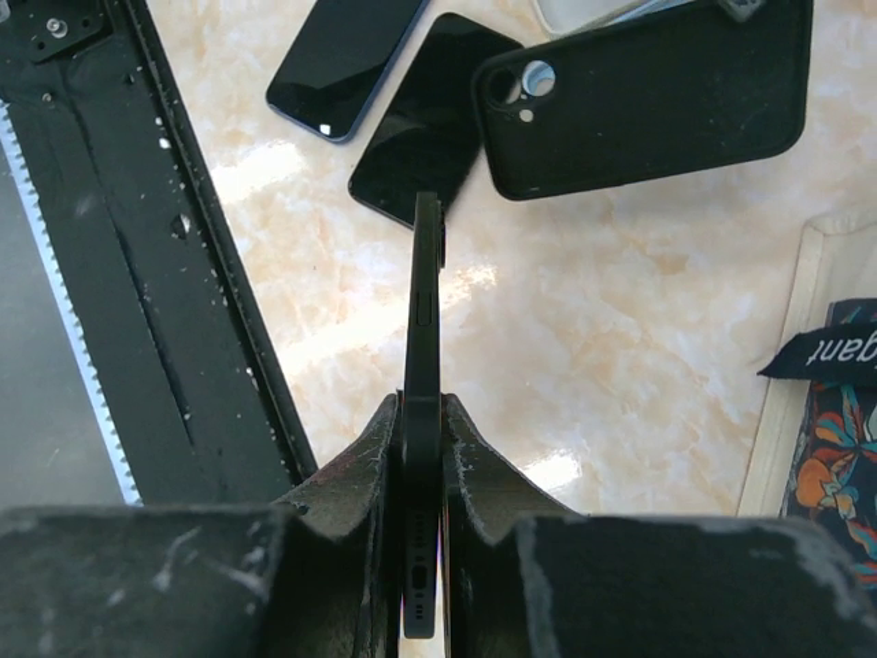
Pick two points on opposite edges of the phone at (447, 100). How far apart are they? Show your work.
Physical span ~ 14.7 cm
Edge pixels: (389, 217), (484, 26)
Apparent span = sqrt((484 - 389)**2 + (217 - 26)**2) = 213 px
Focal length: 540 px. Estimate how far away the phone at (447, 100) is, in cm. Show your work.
Depth = focal length * physical span / apparent span = 540 * 14.7 / 213 = 37.3 cm
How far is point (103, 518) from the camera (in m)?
0.035
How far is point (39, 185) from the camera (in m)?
0.409
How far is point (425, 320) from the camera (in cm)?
12.7
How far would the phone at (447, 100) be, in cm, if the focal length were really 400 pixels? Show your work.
Depth = focal length * physical span / apparent span = 400 * 14.7 / 213 = 27.6 cm
